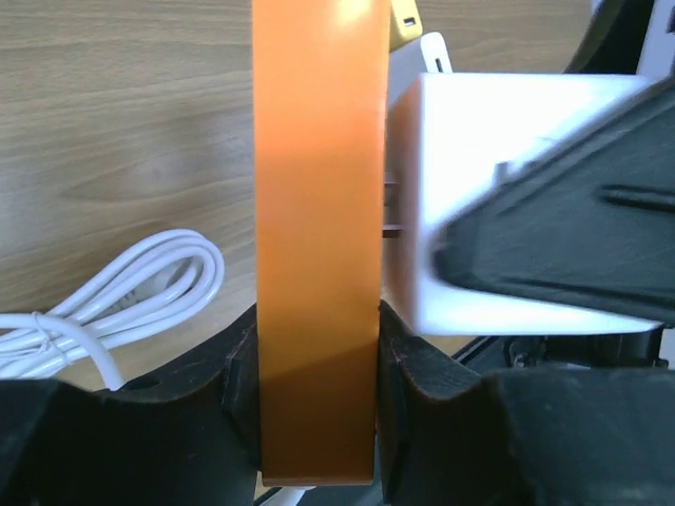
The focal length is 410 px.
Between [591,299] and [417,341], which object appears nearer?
[591,299]

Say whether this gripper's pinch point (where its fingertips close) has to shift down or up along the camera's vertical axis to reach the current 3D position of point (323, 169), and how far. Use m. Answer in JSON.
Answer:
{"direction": "up", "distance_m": 0.038}

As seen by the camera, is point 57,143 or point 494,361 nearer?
point 57,143

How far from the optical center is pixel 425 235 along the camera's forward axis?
0.085 m

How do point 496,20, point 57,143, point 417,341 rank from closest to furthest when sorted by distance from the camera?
1. point 417,341
2. point 57,143
3. point 496,20

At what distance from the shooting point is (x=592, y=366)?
0.471m

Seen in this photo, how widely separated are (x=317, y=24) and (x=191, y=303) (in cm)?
18.1

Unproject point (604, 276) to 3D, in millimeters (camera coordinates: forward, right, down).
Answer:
(80, 52, 3)

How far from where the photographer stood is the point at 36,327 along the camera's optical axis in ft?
0.644

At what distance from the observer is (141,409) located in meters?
0.048

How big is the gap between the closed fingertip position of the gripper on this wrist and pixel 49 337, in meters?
0.148

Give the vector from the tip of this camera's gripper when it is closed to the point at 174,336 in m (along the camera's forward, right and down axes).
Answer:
(0.119, -0.103, 0.035)

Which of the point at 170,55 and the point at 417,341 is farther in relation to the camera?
the point at 170,55

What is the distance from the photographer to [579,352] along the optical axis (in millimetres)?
491

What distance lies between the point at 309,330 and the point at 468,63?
43.3 centimetres

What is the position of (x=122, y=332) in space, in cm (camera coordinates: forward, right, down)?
(21.9, -11.6, 3.9)

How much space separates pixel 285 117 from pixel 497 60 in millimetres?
467

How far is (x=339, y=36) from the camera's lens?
93 mm

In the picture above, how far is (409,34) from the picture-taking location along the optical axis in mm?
280

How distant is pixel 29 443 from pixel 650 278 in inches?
3.89

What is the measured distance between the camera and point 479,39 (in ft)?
1.483

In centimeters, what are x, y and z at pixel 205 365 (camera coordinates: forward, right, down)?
(8.6, -2.8, 2.2)

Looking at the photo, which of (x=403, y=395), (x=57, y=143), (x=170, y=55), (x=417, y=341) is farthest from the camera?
(x=170, y=55)

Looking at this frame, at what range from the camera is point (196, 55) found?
271mm

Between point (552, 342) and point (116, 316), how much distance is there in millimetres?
511

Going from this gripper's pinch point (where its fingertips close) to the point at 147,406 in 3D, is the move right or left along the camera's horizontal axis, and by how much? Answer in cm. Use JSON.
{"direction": "left", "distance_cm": 1.7}

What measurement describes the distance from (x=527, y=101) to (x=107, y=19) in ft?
0.850
